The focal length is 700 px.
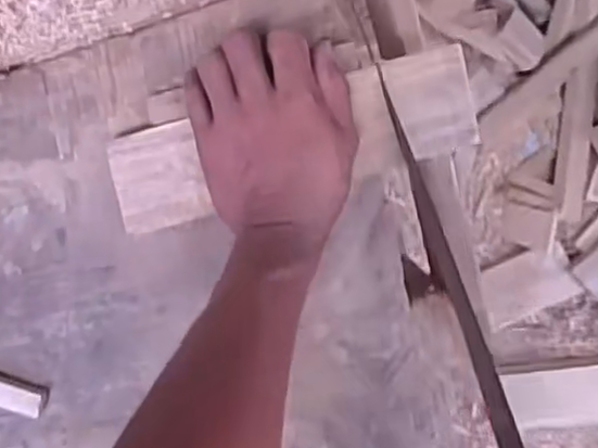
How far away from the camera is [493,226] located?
115.5 cm

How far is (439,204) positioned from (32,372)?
347 millimetres

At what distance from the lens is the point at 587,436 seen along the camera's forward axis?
51.48 inches

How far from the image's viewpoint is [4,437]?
0.537 meters

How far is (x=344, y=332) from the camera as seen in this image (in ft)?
1.763

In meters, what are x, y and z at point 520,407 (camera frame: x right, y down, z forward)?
(0.368, 0.305, 1.299)

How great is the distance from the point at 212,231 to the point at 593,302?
2.824 ft

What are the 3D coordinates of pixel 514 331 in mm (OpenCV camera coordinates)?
(343, 168, 1224)

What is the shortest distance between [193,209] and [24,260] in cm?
14.5

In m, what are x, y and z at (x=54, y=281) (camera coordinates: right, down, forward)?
(-0.190, 0.044, 0.525)

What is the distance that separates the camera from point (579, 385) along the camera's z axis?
4.224 feet

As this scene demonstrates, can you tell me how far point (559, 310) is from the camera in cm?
121.6

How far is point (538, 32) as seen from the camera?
1.068m

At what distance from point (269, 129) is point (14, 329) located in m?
0.255

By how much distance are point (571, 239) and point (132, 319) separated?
0.825 m

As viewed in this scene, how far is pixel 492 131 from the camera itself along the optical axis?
108.8cm

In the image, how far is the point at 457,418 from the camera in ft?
4.274
